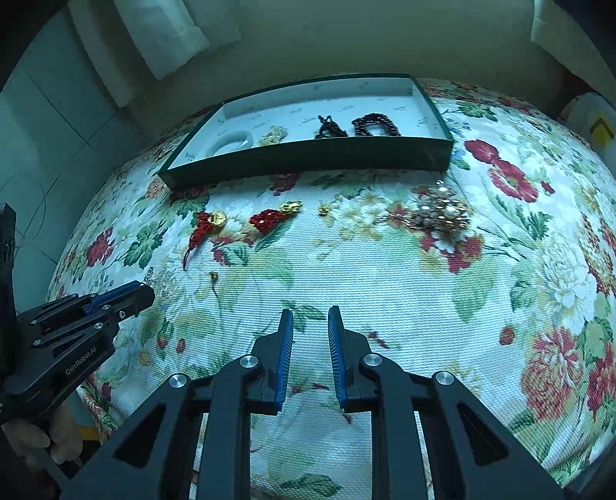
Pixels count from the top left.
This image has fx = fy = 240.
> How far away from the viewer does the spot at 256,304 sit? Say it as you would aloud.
Sixteen centimetres.
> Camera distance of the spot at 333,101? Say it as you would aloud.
Thirty centimetres.
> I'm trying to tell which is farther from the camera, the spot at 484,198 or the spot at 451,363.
The spot at 484,198.
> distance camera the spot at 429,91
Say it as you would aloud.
Thirty-two centimetres.
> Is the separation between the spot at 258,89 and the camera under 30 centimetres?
Nope.
